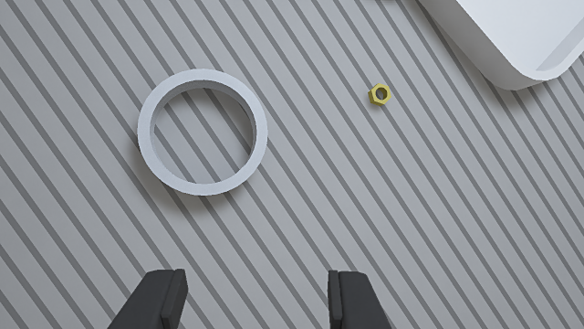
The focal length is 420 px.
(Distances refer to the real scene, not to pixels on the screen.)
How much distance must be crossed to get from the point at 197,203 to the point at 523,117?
302 millimetres

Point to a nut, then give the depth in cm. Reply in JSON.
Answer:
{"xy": [384, 91], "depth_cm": 35.5}

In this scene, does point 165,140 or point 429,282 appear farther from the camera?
point 429,282

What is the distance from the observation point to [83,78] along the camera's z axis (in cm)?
31.1

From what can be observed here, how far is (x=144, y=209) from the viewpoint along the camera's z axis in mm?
313

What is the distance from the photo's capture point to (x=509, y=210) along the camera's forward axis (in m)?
0.376

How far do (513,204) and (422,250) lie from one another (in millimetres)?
99

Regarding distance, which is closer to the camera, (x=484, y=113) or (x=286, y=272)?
(x=286, y=272)

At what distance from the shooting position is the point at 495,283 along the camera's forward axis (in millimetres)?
369

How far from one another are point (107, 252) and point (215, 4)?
208 millimetres

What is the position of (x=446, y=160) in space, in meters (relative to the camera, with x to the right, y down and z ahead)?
(0.136, -0.004, 0.367)

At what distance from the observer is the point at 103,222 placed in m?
0.307

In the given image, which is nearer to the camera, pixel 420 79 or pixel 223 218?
pixel 223 218

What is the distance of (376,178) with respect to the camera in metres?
0.353

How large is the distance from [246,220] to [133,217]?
0.276ft

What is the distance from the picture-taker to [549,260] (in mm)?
381

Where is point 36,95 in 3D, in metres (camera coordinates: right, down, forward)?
(-0.186, -0.050, 0.304)

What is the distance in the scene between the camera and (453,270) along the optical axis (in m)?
0.361
